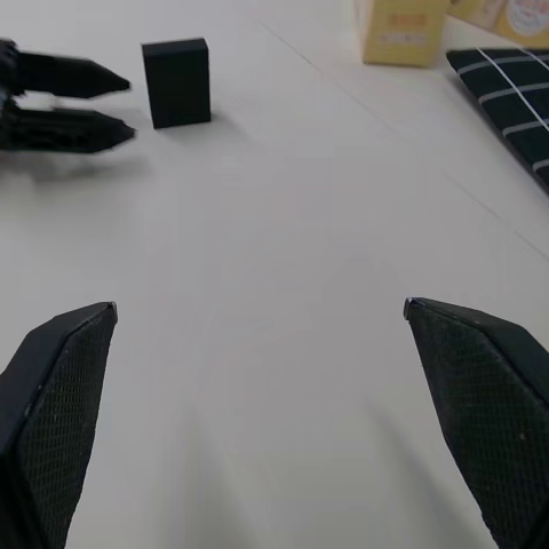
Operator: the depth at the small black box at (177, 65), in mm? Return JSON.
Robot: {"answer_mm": 302}
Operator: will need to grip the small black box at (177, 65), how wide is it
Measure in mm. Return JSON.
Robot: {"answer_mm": 42}
